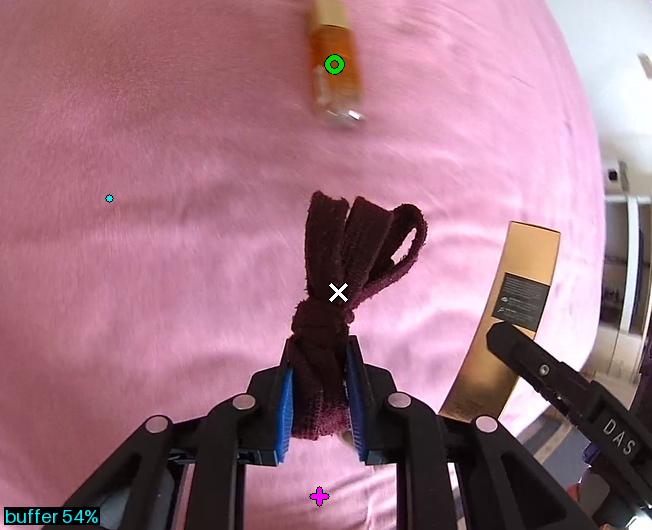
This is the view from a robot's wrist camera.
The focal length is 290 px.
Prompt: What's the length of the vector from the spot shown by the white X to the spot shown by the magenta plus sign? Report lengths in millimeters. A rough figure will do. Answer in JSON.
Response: {"answer_mm": 250}

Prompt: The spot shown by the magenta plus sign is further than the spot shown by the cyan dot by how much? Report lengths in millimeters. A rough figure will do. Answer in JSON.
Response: {"answer_mm": 73}

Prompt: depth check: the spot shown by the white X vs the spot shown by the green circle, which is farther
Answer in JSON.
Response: {"answer": "spot shown by the green circle"}

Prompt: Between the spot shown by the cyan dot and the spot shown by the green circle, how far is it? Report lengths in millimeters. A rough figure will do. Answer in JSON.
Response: {"answer_mm": 192}

